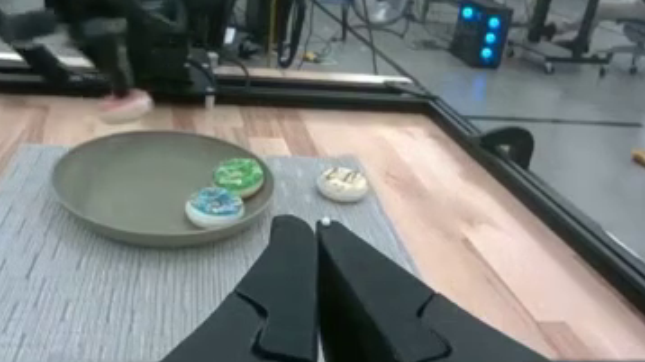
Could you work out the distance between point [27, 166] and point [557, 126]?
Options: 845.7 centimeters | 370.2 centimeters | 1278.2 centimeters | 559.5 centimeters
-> 370.2 centimeters
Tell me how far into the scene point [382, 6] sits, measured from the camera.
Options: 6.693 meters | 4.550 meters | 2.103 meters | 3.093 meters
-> 4.550 meters
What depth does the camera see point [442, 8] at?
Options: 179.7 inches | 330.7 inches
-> 179.7 inches
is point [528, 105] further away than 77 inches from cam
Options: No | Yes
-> Yes
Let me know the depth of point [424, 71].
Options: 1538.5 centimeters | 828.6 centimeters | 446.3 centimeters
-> 446.3 centimeters
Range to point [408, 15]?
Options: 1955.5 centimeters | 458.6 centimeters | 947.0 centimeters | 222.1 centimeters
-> 458.6 centimeters
